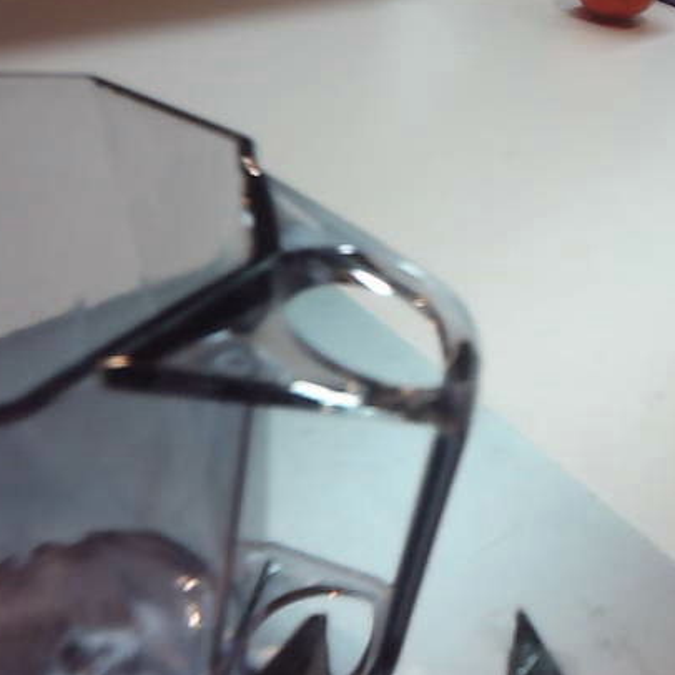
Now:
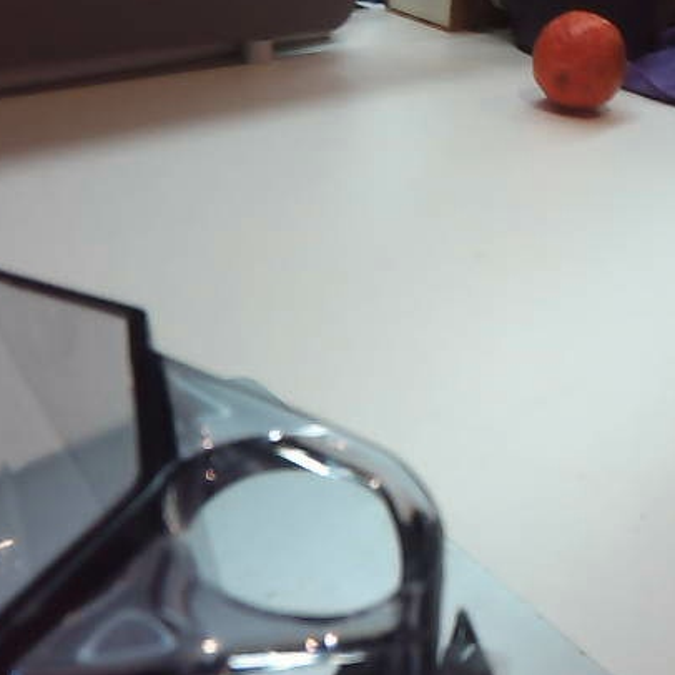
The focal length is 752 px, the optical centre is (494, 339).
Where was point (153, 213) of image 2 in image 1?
[192, 101]
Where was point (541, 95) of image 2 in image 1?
[576, 3]
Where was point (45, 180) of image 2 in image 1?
[85, 65]
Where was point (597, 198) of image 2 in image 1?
[630, 106]
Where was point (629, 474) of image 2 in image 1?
[651, 359]
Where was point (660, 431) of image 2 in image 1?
out of view
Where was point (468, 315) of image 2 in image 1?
[499, 209]
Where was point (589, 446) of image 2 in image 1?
[614, 332]
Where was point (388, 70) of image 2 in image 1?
out of view
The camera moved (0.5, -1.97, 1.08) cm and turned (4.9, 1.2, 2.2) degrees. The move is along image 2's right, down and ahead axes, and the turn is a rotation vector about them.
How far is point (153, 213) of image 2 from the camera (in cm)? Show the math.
Match in image 1: (192, 101)
Lens distortion: small
Without the rotation = (192, 101) rotated by (-4.9, -1.2, -2.2) degrees = (173, 180)
Shift in y = 180 - 213 = -33 px
Pixels from centre = 180 - 339 = -159 px
Depth = (focal length * move down - pixels from centre * move ahead) / shift = (752 * (-1.97) - (-159) * 1.08) / (-33) = (-1481.44 - (-171.72)) / (-33) = -1309.72 / (-33) = 39.7 cm
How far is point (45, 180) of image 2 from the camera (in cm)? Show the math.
Match in image 1: (85, 65)
Lens distortion: small
Without the rotation = (85, 65) rotated by (-4.9, -1.2, -2.2) degrees = (66, 149)
Shift in y = 149 - 180 = -31 px
Pixels from centre = 149 - 339 = -190 px
Depth = (focal length * move down - pixels from centre * move ahead) / shift = (752 * (-1.97) - (-190) * 1.08) / (-31) = (-1481.44 - (-205.2)) / (-31) = -1276.24 / (-31) = 41.2 cm
